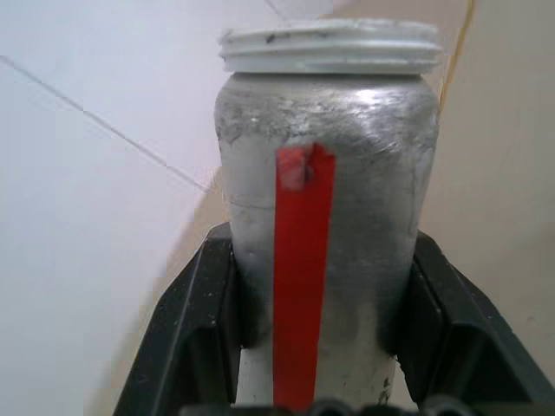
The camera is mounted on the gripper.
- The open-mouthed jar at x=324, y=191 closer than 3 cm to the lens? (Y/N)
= N.
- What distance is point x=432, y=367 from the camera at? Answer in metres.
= 0.063
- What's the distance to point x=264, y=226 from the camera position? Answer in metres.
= 0.063
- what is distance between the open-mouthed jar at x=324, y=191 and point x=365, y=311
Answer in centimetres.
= 2.7
